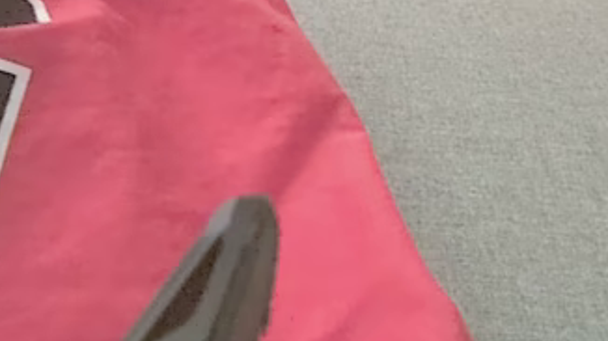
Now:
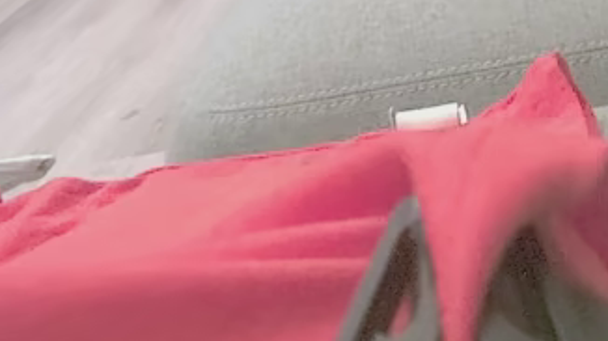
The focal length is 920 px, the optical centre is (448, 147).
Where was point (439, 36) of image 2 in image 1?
out of view
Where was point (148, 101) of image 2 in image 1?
out of view
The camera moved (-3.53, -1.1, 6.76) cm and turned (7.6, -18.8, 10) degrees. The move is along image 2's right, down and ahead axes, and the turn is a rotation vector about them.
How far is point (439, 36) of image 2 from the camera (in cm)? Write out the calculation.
In image 1: out of view, so can't triangulate
Depth by eye ≈ 53.1 cm
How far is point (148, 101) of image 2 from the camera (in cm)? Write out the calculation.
In image 1: out of view, so can't triangulate
Depth by eye ≈ 145.9 cm
